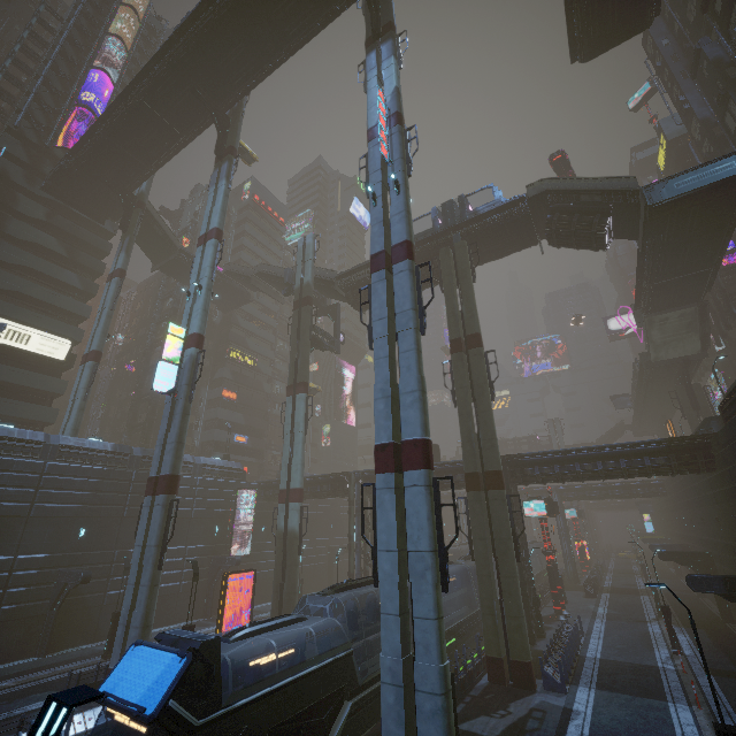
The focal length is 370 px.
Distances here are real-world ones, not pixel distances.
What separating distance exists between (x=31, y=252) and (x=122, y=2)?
131 feet

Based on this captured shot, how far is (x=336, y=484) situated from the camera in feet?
120

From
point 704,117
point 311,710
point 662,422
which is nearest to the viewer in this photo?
point 311,710

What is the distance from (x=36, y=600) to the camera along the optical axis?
24.2 m

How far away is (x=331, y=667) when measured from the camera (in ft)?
40.7

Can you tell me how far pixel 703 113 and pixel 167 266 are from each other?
201 ft

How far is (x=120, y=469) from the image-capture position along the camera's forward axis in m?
30.0

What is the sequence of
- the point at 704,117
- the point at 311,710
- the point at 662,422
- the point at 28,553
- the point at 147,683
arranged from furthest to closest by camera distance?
1. the point at 662,422
2. the point at 704,117
3. the point at 28,553
4. the point at 311,710
5. the point at 147,683

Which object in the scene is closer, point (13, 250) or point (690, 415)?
point (13, 250)

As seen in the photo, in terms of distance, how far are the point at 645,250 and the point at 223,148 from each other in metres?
35.5

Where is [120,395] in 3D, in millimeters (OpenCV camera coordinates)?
(-36176, 3945, 53719)

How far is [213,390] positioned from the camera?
52.4 metres

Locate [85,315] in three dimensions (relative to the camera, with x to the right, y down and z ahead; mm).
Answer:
(-31383, -5816, 40906)

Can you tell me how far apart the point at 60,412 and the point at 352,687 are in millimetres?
77247

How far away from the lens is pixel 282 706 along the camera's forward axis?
10.5 m

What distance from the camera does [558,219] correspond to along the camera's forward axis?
2700cm

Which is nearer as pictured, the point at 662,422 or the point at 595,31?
the point at 595,31

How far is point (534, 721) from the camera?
14859mm

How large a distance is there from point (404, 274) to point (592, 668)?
23.5 metres

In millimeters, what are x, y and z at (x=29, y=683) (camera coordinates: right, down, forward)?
(-17889, 16674, 19438)

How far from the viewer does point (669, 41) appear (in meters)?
41.2

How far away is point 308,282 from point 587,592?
43.7m

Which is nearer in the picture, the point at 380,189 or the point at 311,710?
the point at 311,710
